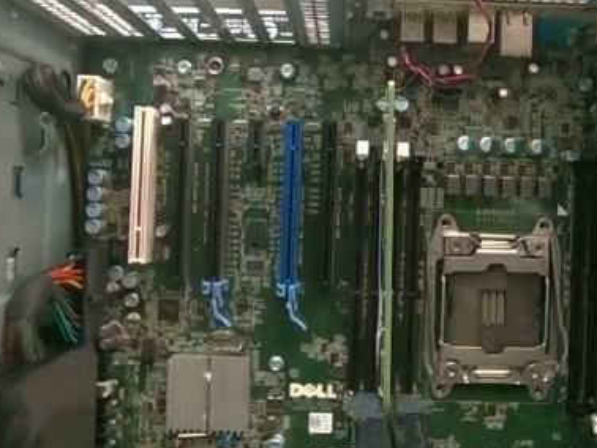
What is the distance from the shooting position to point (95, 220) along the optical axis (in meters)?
0.357

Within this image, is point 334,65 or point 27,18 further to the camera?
point 334,65

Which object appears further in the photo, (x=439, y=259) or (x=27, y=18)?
(x=439, y=259)

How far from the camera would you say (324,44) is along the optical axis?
13.27 inches

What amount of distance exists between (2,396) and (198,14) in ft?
0.609

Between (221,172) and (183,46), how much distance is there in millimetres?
77

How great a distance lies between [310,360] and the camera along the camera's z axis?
0.358 metres

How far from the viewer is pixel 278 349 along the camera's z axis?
0.359 meters

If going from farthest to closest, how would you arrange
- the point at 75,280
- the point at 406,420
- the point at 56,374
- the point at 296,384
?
the point at 296,384 → the point at 75,280 → the point at 56,374 → the point at 406,420

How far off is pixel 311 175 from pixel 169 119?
0.277 ft

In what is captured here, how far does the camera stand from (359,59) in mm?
349

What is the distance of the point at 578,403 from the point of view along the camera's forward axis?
0.343 meters

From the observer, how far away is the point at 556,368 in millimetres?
343

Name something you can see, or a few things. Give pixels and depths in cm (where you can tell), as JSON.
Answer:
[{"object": "empty processor socket", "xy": [490, 308], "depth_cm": 34.6}, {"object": "blue slot strip", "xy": [289, 213], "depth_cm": 34.6}, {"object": "ram", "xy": [390, 240]}]

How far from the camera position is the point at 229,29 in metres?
0.323

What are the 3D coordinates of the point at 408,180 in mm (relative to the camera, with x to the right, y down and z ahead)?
(62, -24, 346)

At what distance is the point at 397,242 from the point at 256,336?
96 millimetres

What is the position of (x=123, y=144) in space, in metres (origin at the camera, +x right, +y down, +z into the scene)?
(-0.096, -0.045, 0.353)
